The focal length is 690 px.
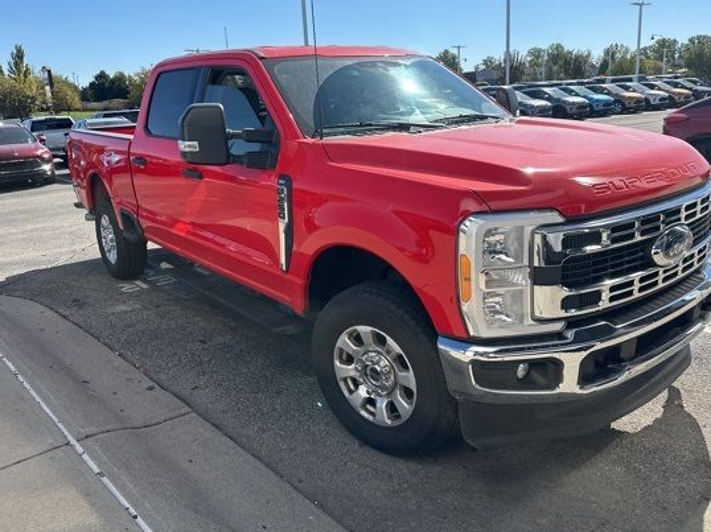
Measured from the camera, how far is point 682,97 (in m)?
38.1

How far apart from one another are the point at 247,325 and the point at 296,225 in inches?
74.9

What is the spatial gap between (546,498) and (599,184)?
1.44 m

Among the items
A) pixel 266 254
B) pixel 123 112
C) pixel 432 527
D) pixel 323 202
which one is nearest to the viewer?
pixel 432 527

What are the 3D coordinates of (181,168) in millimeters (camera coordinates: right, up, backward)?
(-1240, 699, -4897)

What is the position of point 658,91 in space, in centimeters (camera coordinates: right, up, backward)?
(1676, 964, -3760)

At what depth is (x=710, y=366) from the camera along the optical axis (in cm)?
442

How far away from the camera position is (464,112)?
430 cm

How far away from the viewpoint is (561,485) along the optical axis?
324 cm

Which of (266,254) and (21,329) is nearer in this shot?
(266,254)

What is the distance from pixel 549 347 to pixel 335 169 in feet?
4.49

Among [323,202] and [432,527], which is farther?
[323,202]

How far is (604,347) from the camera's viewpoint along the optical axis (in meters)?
2.87

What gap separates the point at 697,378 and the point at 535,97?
29.9 m

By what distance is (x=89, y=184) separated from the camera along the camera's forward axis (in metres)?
7.07

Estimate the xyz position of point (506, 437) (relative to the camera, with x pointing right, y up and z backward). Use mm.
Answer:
(652, -740, -2981)

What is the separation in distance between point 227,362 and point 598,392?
2.63 meters

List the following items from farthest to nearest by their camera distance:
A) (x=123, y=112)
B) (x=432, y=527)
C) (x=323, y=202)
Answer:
(x=123, y=112) > (x=323, y=202) > (x=432, y=527)

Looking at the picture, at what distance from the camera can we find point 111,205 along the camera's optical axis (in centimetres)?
663

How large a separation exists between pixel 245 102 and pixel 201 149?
1.82 feet

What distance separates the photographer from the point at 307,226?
365 cm

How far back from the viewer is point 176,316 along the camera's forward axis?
5702mm

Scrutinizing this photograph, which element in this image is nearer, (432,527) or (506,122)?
(432,527)
